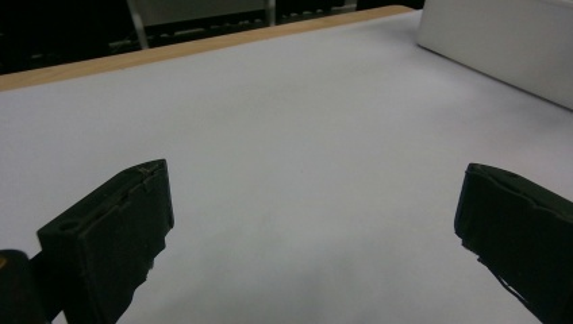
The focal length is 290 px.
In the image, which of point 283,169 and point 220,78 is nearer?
point 283,169

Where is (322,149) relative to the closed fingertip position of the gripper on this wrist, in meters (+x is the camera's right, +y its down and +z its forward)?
(0.021, -0.019, 0.141)

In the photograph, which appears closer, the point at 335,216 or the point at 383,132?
the point at 335,216

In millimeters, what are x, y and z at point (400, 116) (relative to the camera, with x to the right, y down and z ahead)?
(115, -46, 296)

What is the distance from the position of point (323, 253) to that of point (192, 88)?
0.236 metres

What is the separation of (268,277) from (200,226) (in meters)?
0.058

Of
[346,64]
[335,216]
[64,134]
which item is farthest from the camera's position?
[346,64]

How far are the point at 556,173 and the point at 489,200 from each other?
9.44 inches

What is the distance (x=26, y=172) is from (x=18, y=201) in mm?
32

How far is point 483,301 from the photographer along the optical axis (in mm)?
164

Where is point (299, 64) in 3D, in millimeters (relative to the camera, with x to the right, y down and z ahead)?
(16, -126, 376)

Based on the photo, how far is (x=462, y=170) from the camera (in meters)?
0.241

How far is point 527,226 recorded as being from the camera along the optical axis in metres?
0.068

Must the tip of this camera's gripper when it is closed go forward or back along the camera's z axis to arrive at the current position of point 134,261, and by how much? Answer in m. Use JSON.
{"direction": "back", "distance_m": 0.042}

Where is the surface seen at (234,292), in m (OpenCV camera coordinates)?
(-0.029, 0.072, 0.163)

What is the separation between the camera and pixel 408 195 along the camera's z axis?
8.65 inches

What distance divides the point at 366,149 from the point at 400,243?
93 millimetres

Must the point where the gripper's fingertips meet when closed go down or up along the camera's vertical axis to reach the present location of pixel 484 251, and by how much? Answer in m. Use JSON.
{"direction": "down", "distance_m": 0.017}

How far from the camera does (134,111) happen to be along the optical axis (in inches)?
11.41

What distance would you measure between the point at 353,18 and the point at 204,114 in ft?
1.345

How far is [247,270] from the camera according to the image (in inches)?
6.79

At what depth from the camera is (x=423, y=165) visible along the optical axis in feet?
0.802

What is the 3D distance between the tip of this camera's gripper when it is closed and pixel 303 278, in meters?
0.082

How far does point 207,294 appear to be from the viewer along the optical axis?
0.530ft

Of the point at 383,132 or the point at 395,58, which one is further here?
the point at 395,58

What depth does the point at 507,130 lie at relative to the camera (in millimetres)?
286

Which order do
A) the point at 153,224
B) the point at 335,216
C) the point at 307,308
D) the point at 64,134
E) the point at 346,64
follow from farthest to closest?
the point at 346,64, the point at 64,134, the point at 335,216, the point at 307,308, the point at 153,224
